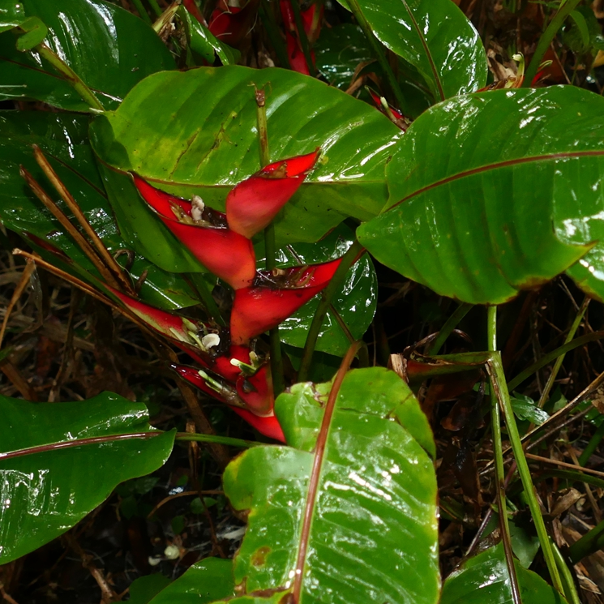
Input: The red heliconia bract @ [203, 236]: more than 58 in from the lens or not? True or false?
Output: false
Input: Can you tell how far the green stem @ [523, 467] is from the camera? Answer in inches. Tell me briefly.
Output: 30.9 in, roughly.
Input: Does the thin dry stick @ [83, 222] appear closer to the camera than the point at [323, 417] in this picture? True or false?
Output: false
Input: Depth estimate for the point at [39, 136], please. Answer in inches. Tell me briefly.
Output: Roughly 38.3 in from the viewpoint.
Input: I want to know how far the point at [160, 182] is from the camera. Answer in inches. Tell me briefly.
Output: That's 31.2 in.
